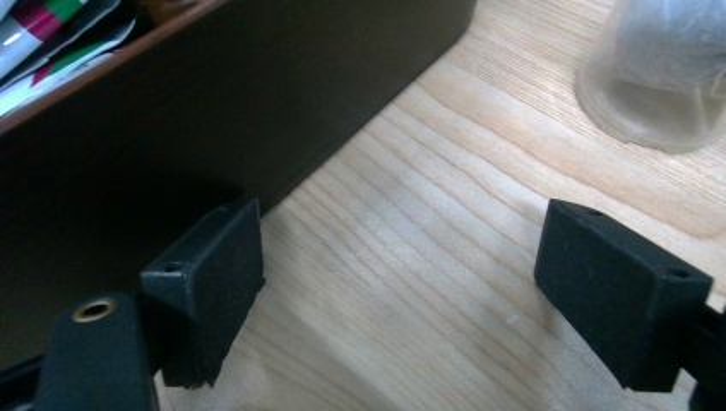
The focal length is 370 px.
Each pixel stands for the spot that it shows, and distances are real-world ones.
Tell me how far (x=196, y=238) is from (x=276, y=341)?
0.041 m

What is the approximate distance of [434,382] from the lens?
0.090 metres

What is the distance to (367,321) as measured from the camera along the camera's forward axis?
97mm

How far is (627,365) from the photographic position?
6.4 centimetres

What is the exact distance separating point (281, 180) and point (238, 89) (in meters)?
0.036

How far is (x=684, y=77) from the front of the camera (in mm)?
104

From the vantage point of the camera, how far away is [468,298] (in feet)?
0.326

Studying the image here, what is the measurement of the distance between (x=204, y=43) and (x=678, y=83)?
0.126m

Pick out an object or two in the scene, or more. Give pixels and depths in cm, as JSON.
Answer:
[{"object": "dark four-part tray", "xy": [257, 110], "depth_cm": 8.1}, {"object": "small plastic cup", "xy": [668, 69], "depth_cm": 10.5}]

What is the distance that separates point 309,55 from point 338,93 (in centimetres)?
2.0

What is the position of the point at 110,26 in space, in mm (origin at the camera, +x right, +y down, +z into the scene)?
(-67, -48, 98)

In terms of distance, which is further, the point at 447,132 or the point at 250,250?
the point at 447,132

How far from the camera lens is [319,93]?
0.311ft

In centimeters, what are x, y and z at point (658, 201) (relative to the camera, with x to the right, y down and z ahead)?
(9.0, -0.1, 11.3)

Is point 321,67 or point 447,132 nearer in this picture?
point 321,67

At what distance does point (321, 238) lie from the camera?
10.8cm

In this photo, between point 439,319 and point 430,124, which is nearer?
point 439,319

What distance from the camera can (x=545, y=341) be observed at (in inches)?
3.70
